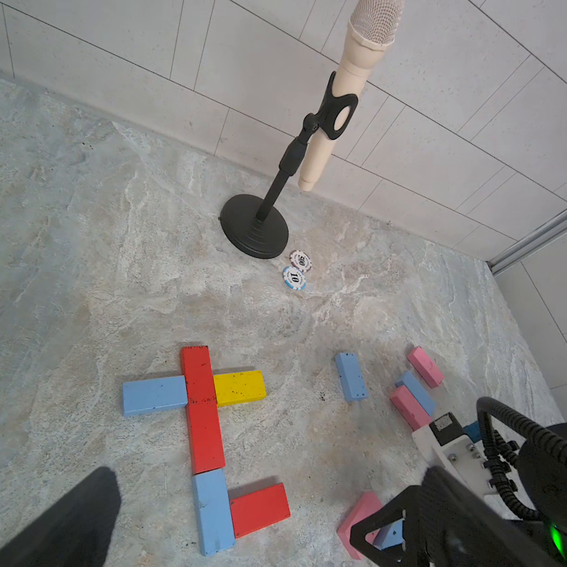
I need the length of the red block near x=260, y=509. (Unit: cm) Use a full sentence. A ruler laid along the red block near x=260, y=509 would read about 5.6 centimeters.
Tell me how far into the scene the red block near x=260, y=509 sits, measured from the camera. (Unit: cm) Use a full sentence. In camera coordinates, the red block near x=260, y=509 has a depth of 30.6 centimeters.
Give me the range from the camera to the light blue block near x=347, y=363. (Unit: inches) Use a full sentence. The light blue block near x=347, y=363 is at a depth of 17.3 inches.
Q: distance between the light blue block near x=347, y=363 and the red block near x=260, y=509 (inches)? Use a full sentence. The light blue block near x=347, y=363 and the red block near x=260, y=509 sit about 8.2 inches from each other.
